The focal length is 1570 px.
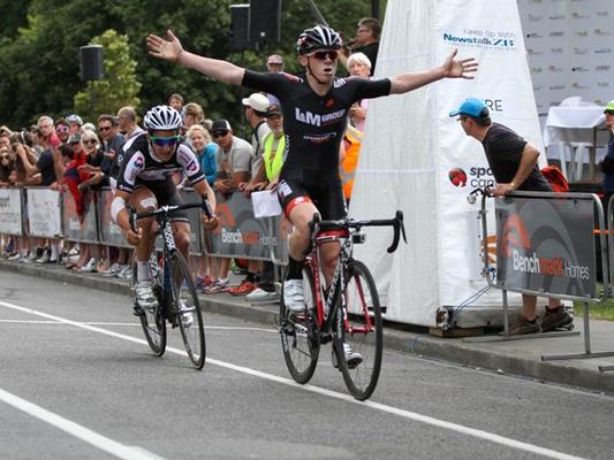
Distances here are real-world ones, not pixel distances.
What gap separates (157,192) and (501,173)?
2.90 metres

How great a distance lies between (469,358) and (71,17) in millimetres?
53687

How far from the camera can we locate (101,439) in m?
8.46

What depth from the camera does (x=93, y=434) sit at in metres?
8.66

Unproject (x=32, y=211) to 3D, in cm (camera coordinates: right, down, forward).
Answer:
(-438, -30, 2510)

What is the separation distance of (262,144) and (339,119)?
267 inches

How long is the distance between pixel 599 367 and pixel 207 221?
10.5 feet

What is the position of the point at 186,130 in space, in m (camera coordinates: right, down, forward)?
(-1.56, -1.29, 20.33)

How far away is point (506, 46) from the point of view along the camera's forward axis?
14.1 metres

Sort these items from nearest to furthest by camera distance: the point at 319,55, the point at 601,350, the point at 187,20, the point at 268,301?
the point at 319,55 → the point at 601,350 → the point at 268,301 → the point at 187,20

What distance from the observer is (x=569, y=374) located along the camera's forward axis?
11.5 metres

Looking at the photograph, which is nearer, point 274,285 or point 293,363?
point 293,363

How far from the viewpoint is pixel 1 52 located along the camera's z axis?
6514 centimetres

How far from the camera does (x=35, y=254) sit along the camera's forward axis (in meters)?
25.6

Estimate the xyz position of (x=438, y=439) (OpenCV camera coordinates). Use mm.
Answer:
(731, 1170, 8741)

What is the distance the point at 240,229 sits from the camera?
1819 cm

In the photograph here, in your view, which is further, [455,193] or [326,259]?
[455,193]

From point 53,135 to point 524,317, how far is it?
40.6 feet

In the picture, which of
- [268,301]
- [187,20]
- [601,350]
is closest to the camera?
[601,350]

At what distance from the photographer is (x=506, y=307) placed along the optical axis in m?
13.4

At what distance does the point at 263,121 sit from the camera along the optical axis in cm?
1791

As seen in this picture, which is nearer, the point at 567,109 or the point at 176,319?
the point at 176,319

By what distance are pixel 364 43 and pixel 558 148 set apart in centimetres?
522
